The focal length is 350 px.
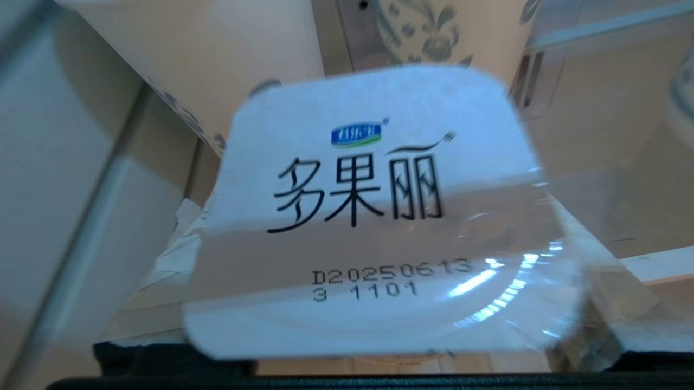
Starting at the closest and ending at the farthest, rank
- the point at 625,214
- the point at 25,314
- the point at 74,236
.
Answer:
1. the point at 25,314
2. the point at 74,236
3. the point at 625,214

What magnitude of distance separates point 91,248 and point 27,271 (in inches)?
1.14

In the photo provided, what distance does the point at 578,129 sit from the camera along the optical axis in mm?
260

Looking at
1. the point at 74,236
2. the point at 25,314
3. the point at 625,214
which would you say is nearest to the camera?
the point at 25,314

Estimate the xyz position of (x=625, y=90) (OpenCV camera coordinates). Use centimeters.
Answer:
(18.9, -7.2, 23.4)

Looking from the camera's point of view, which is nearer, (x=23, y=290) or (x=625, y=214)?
(x=23, y=290)

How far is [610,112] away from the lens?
0.249m

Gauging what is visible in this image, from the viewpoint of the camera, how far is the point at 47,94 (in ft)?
0.496

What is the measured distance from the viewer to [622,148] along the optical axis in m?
0.277

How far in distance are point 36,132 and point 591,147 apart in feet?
1.144

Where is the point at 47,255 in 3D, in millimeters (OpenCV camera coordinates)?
(-119, 24, 139)

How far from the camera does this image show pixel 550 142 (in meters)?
0.268

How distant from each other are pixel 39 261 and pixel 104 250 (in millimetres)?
30

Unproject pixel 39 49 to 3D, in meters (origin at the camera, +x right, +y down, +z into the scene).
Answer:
(-0.133, -0.064, 0.152)

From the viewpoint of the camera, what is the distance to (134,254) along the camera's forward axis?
0.592 feet

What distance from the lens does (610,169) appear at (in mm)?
285

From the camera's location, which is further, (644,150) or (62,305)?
(644,150)

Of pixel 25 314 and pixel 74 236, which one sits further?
pixel 74 236

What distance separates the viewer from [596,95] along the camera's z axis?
0.773 ft

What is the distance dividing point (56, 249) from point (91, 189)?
0.111 ft

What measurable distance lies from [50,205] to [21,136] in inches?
1.12

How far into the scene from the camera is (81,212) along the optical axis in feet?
0.517

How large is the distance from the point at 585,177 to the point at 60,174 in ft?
1.144
